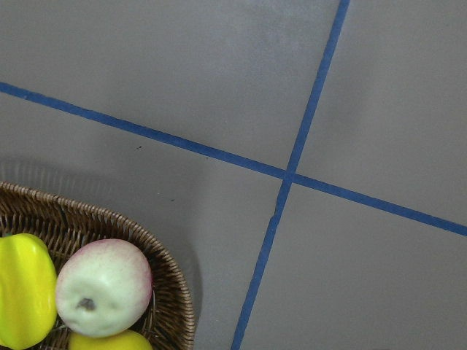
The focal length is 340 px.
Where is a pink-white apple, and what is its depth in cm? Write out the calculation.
Position in the image: (104, 282)
Opposite edges: (103, 239), (103, 336)
Size in the image = 336 - 239 = 97 px
True size ≈ 8.0 cm
Depth = focal length · true size / size in the image = 340 · 8.0 / 97 = 28.0 cm
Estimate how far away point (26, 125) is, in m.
0.347
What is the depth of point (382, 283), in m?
0.355
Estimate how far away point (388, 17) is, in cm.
35.0
